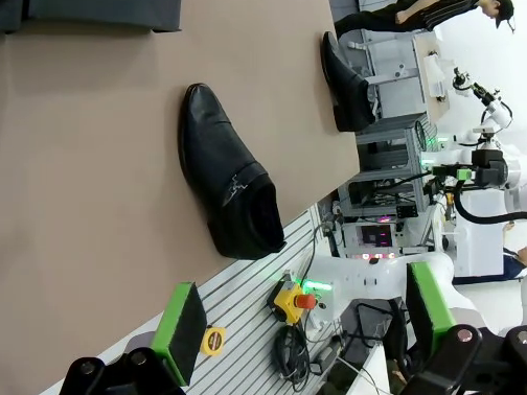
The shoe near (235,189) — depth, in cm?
51.6 centimeters.
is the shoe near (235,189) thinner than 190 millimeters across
Yep.
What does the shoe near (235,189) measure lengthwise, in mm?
270 millimeters.
